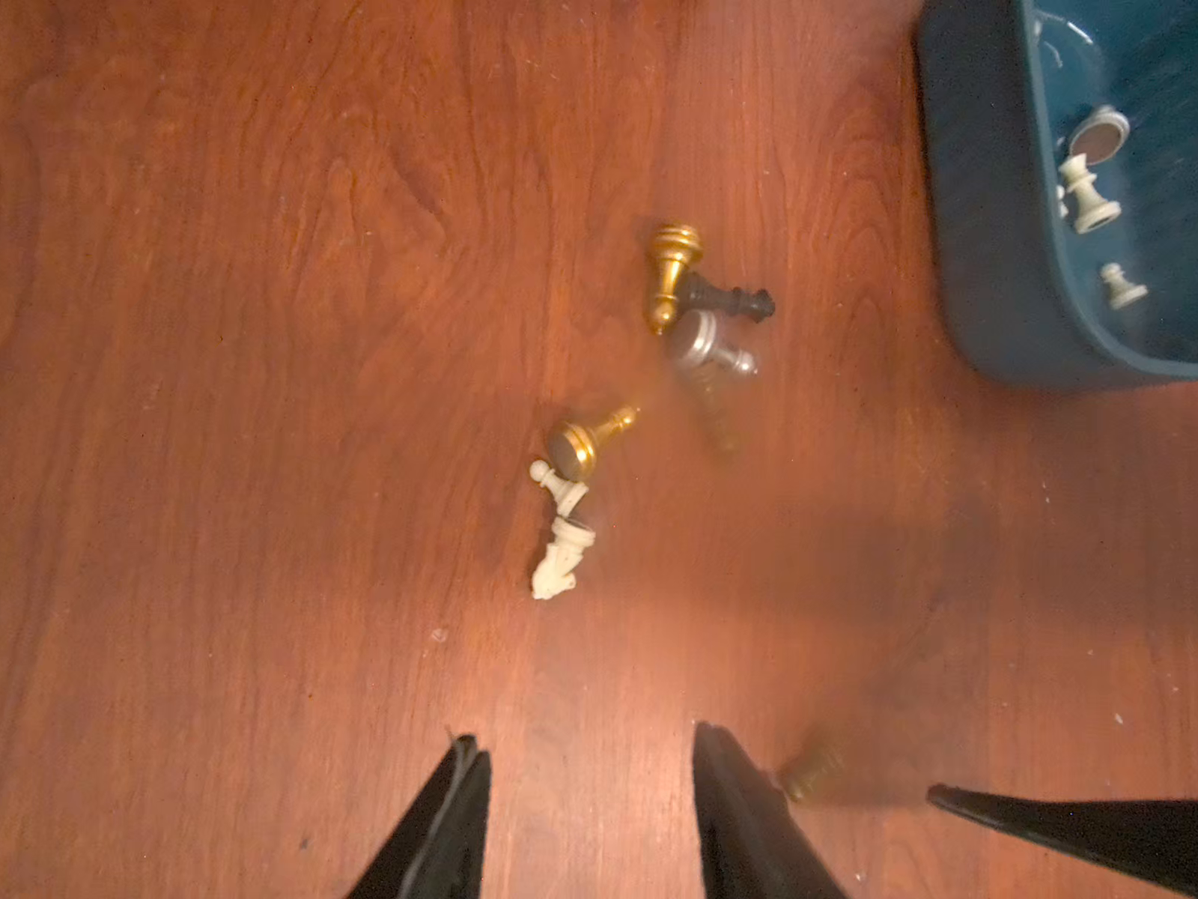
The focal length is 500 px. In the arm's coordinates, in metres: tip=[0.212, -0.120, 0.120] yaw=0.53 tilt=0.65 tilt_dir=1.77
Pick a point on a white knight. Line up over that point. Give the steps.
White knight: pixel (561, 560)
Spot straight below the gripper: (531, 627)
Gap right in the picture ≈ 0.009 m
Gap up in the picture ≈ 0.026 m
Picture right, in the arm's axes = (cos(yaw), sin(yaw)) = (cos(0.53), sin(0.53)) = (0.863, 0.506)
Picture up, in the arm's axes = (-sin(yaw), cos(yaw)) = (-0.506, 0.863)
Move = gap right × picture right + gap up × picture up = 0.009 × (0.863, 0.506) + 0.026 × (-0.506, 0.863) = (-0.005, 0.027) m
Goal = tip + move = (0.212, -0.120) + (-0.005, 0.027) = (0.207, -0.093) m
Length of the move = √((-0.005)² + 0.027²) = 0.027 m
Already lined up (within 0.02 m)? 0.027 ≥ 0.02, so no
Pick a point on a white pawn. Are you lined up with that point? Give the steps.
White pawn: pixel (557, 482)
Spot straight below the gripper: (531, 627)
Gap right in the picture ≈ 0.008 m
Gap up in the picture ≈ 0.055 m
Picture right, in the arm's axes = (cos(yaw), sin(yaw)) = (cos(0.53), sin(0.53)) = (0.863, 0.506)
Picture up, in the arm's axes = (-sin(yaw), cos(yaw)) = (-0.506, 0.863)
Move = gap right × picture right + gap up × picture up = 0.008 × (0.863, 0.506) + 0.055 × (-0.506, 0.863) = (-0.021, 0.052) m
Goal = tip + move = (0.212, -0.120) + (-0.021, 0.052) = (0.191, -0.068) m
Length of the move = √((-0.021)² + 0.052²) = 0.056 m
Lined up (within 0.02 m)? 0.056 ≥ 0.02, so no
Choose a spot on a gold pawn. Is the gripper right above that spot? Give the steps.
Gold pawn: pixel (669, 272)
Spot straight below the gripper: (531, 627)
Gap right in the picture ≈ 0.057 m
Gap up in the picture ≈ 0.145 m
Picture right, in the arm's axes = (cos(yaw), sin(yaw)) = (cos(0.53), sin(0.53)) = (0.863, 0.506)
Picture up, in the arm's axes = (-sin(yaw), cos(yaw)) = (-0.506, 0.863)
Move = gap right × picture right + gap up × picture up = 0.057 × (0.863, 0.506) + 0.145 × (-0.506, 0.863) = (-0.024, 0.154) m
Goal = tip + move = (0.212, -0.120) + (-0.024, 0.154) = (0.188, 0.034) m
Length of the move = √((-0.024)² + 0.154²) = 0.156 m
Lined up (within 0.02 m)? 0.156 ≥ 0.02, so no
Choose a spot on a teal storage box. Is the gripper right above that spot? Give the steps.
Teal storage box: pixel (978, 233)
Spot straight below the gripper: (531, 627)
Gap right in the picture ≈ 0.209 m
Gap up in the picture ≈ 0.171 m
Picture right, in the arm's axes = (cos(yaw), sin(yaw)) = (cos(0.53), sin(0.53)) = (0.863, 0.506)
Picture up, in the arm's axes = (-sin(yaw), cos(yaw)) = (-0.506, 0.863)
Move = gap right × picture right + gap up × picture up = 0.209 × (0.863, 0.506) + 0.171 × (-0.506, 0.863) = (0.094, 0.253) m
Goal = tip + move = (0.212, -0.120) + (0.094, 0.253) = (0.306, 0.133) m
Length of the move = √(0.094² + 0.253²) = 0.270 m
Lined up (within 0.02 m)? 0.270 ≥ 0.02, so no
